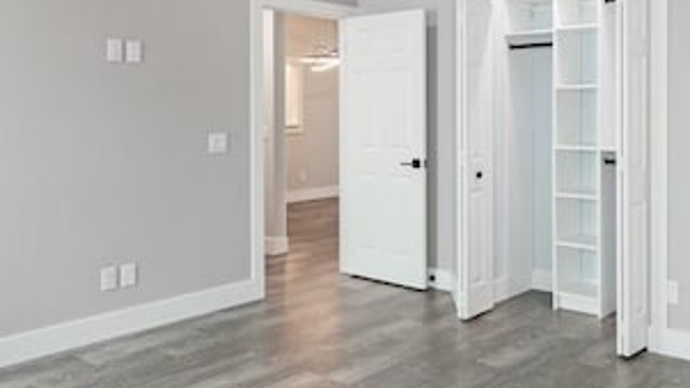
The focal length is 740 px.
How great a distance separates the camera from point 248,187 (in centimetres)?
559

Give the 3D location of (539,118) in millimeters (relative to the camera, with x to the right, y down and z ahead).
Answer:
(1477, -568, 5443)

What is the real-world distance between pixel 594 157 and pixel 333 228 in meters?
4.32

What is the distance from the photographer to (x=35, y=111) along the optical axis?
4.65 metres

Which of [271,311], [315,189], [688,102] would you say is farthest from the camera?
[315,189]

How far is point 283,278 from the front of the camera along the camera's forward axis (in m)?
6.42

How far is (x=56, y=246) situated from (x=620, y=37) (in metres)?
3.52

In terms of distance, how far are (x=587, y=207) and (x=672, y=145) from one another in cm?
122

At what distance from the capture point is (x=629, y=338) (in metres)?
4.06

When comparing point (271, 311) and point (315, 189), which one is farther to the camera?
point (315, 189)

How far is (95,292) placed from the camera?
16.4 feet

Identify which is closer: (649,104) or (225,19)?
(649,104)

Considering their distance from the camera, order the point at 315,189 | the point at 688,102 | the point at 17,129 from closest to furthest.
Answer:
the point at 688,102
the point at 17,129
the point at 315,189

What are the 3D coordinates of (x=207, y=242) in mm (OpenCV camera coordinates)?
(-910, 313, 5440)

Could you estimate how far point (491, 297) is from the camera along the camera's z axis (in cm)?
521

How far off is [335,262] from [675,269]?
3.51 meters

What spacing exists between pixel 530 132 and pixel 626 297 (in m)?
1.78

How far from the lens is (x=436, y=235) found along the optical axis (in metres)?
5.75

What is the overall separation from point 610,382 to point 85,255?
3190 mm

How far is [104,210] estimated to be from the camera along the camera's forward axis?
16.3ft

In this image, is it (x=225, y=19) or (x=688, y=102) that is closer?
(x=688, y=102)

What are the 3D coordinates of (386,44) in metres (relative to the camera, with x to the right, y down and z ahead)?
(0.33, -1.17, 5.75)

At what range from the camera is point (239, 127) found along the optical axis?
550cm
